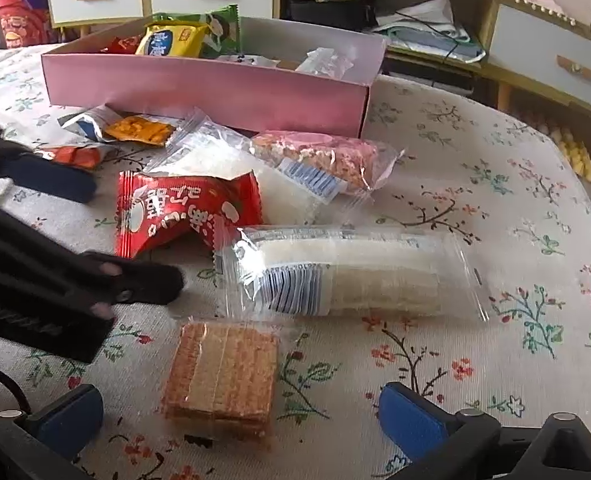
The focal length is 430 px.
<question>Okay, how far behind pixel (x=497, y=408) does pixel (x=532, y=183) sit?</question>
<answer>From the camera, pixel (x=532, y=183) is more distant than pixel (x=497, y=408) by 5.5 inches.</answer>
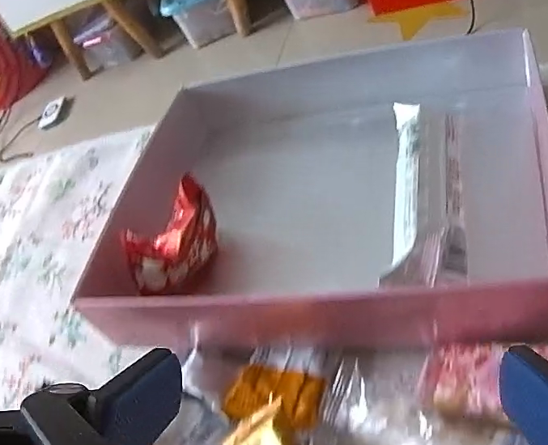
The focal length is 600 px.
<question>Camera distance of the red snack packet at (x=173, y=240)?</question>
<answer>Seen from the camera, the red snack packet at (x=173, y=240) lies at a depth of 13.1 inches.</answer>
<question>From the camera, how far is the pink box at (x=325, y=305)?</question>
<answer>The distance between the camera and the pink box at (x=325, y=305) comes out to 10.2 inches.</answer>
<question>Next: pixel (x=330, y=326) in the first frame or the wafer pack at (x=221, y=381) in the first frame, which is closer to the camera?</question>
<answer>Between pixel (x=330, y=326) in the first frame and the wafer pack at (x=221, y=381) in the first frame, the one closer to the camera is the wafer pack at (x=221, y=381) in the first frame.</answer>
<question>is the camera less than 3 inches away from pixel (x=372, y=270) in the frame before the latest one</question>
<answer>no</answer>
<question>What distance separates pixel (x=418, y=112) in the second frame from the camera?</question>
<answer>The distance between the camera and pixel (x=418, y=112) in the second frame comes out to 13.2 inches.</answer>
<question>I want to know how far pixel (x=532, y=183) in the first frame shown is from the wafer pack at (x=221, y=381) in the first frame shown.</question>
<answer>The 3D distance between pixel (x=532, y=183) in the first frame shown and the wafer pack at (x=221, y=381) in the first frame shown comes to 10.9 inches.</answer>
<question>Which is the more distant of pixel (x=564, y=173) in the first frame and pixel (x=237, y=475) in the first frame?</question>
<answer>Given pixel (x=564, y=173) in the first frame and pixel (x=237, y=475) in the first frame, the farther one from the lens is pixel (x=564, y=173) in the first frame.</answer>
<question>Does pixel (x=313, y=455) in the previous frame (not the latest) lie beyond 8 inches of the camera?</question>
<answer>no</answer>
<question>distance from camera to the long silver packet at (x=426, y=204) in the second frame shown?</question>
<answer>The long silver packet at (x=426, y=204) in the second frame shown has a depth from the camera of 11.4 inches.</answer>
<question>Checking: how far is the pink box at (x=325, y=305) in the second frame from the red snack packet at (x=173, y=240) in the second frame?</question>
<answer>The pink box at (x=325, y=305) in the second frame and the red snack packet at (x=173, y=240) in the second frame sit about 4.3 inches from each other.</answer>
